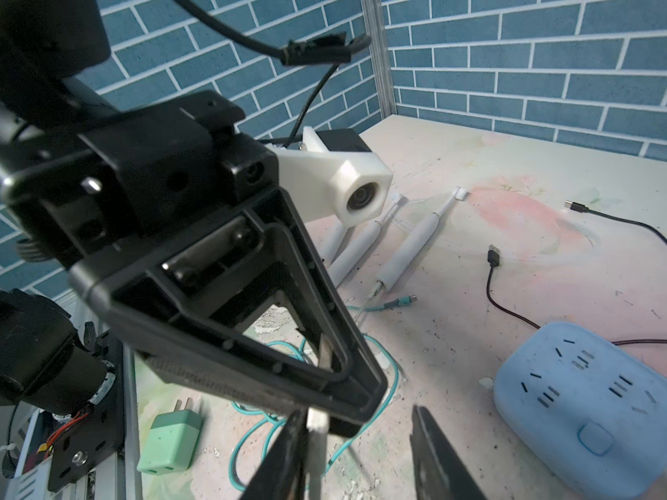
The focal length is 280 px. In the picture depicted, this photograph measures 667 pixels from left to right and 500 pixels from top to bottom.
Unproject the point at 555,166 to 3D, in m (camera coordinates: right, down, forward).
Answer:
(0.351, -0.123, 0.421)

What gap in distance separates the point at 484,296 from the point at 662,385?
0.145m

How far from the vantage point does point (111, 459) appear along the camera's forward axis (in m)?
0.312

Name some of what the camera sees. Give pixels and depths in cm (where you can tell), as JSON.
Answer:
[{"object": "toothbrushes", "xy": [412, 240], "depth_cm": 38.8}, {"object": "white cable", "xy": [317, 436]}]

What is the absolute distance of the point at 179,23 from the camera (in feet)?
1.686

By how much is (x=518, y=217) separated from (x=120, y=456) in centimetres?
54.9

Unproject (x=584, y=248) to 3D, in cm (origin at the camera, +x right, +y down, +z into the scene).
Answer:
(29.3, -0.1, 30.7)

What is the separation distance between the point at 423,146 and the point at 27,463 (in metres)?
0.739

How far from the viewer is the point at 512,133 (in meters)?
0.537

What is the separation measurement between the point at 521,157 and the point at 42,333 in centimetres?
67.7

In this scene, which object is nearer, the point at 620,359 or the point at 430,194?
the point at 620,359

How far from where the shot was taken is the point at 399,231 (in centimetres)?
42.4

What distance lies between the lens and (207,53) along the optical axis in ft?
1.806

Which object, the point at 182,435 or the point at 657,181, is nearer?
the point at 182,435

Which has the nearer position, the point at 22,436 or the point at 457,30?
the point at 22,436

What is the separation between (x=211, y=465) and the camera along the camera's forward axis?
0.891ft

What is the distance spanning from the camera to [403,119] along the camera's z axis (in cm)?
72.7

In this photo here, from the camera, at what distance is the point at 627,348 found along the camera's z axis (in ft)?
0.741
